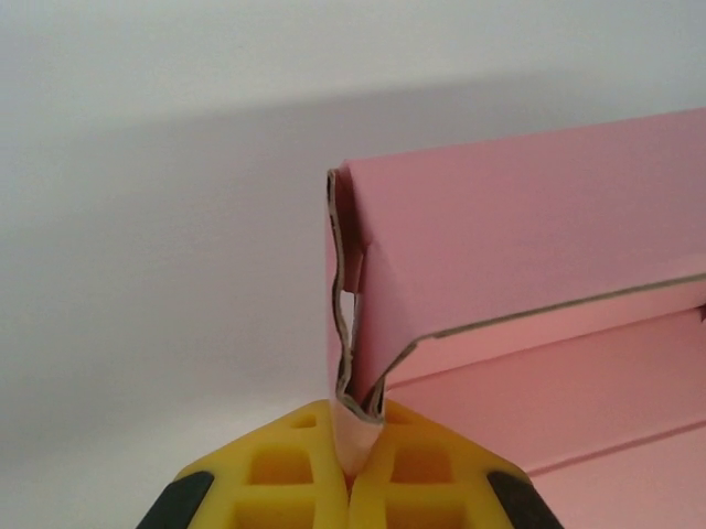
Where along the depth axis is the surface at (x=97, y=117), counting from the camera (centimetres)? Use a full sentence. The camera is separated from the surface at (x=97, y=117) by 20.7 centimetres.
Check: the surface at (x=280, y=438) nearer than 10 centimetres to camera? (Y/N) Y.
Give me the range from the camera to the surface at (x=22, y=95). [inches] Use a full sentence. In camera coordinates, the surface at (x=22, y=95) has a depth of 8.0 inches.
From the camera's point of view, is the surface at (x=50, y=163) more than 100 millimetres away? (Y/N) Y.
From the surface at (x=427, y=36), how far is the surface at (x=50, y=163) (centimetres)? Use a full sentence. The actual distance between the surface at (x=427, y=36) and the surface at (x=50, y=163) is close to 22.0 centimetres.
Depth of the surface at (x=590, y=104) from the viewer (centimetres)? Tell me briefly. The surface at (x=590, y=104) sits 27.9 centimetres from the camera.
